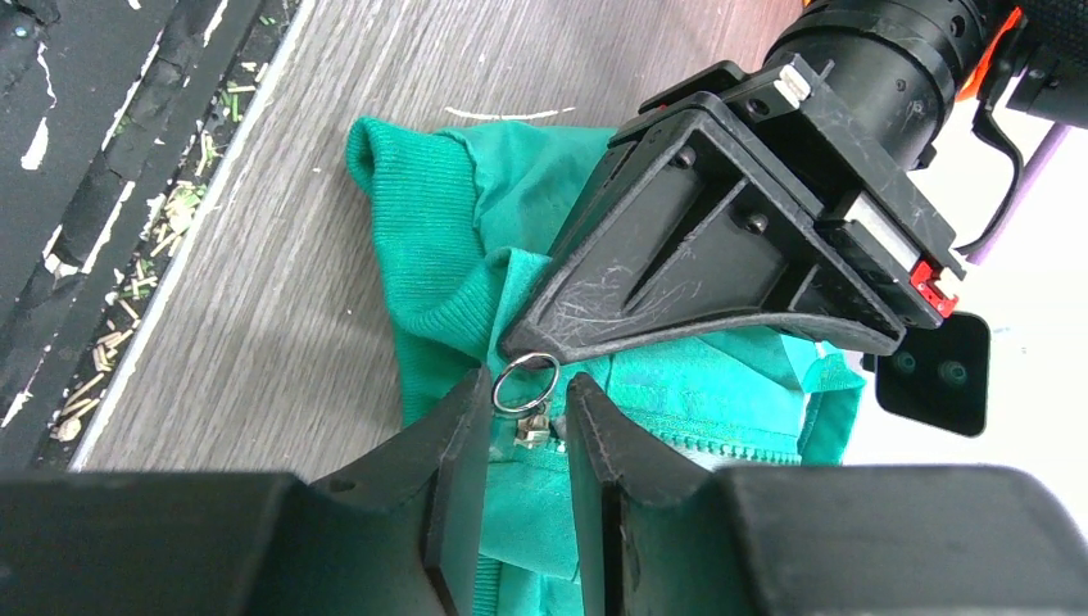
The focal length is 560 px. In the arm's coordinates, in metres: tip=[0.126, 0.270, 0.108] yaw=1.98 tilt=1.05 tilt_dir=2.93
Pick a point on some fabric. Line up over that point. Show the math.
Fabric: at (474, 189)
Where the gripper would land: (356, 346)
Gap right in the image ~ 0.024 m
Gap up in the image ~ 0.058 m
Image right, in the arm's axes = (cos(yaw), sin(yaw)) = (cos(1.98), sin(1.98)) = (-0.398, 0.917)
Image up, in the arm's axes = (-sin(yaw), cos(yaw)) = (-0.917, -0.398)
Move = gap right * image right + gap up * image up = 0.024 * (-0.398, 0.917) + 0.058 * (-0.917, -0.398) = (-0.063, -0.001) m
New position = tip + move = (0.126, 0.270) + (-0.063, -0.001) = (0.063, 0.269) m
Length of the move = sqrt((-0.063)**2 + (-0.001)**2) = 0.063 m
Lined up to begin with (within 0.02 m)? 0.063 >= 0.02, so no
